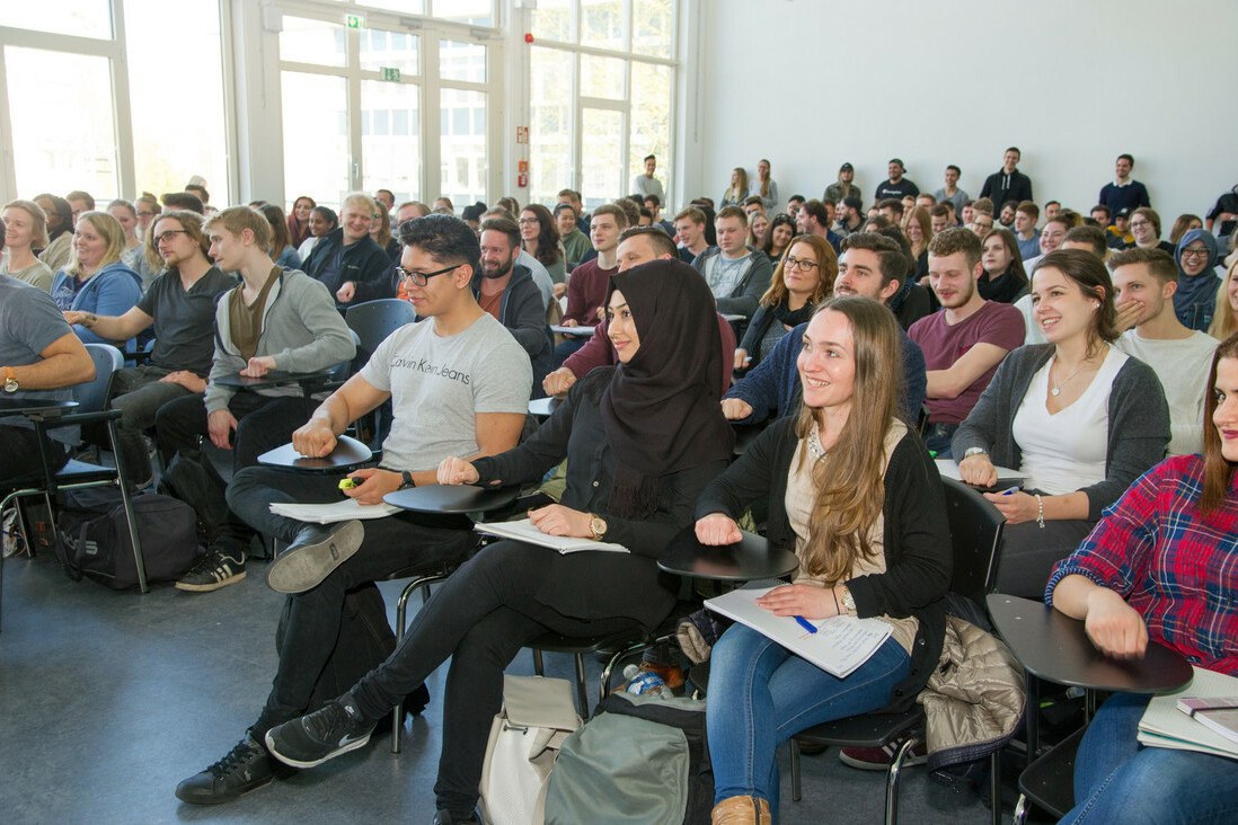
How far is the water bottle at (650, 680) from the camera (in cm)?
195.5
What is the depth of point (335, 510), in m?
2.150
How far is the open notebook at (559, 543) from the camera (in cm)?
191.1
